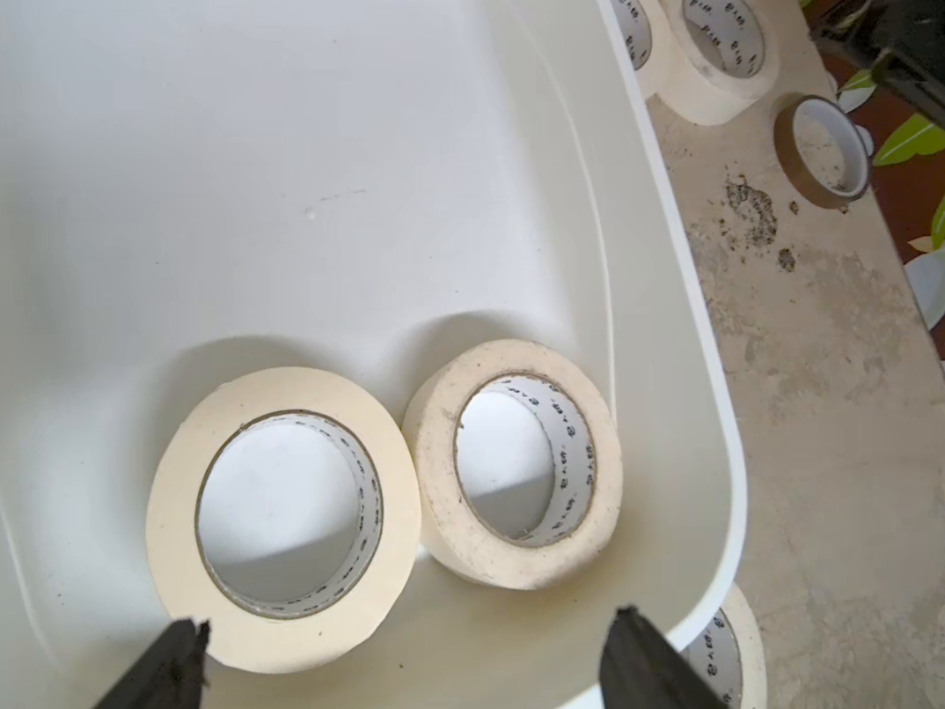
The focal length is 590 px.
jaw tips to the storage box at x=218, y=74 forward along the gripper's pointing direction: 29 cm
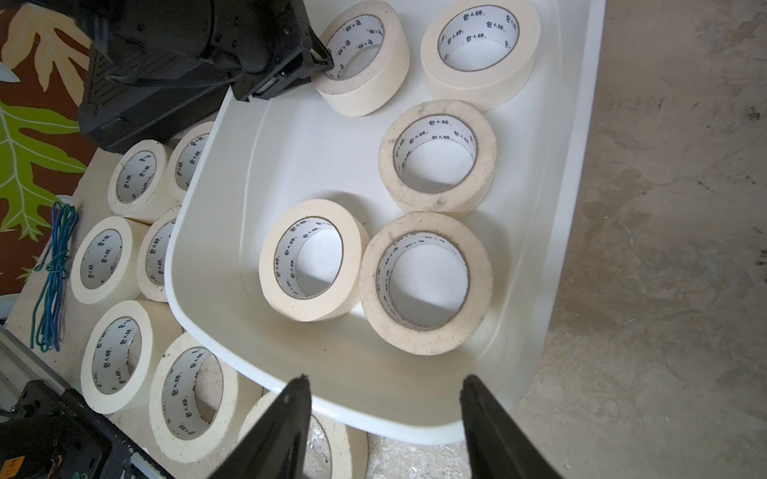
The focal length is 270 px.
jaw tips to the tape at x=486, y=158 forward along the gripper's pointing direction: 19 cm
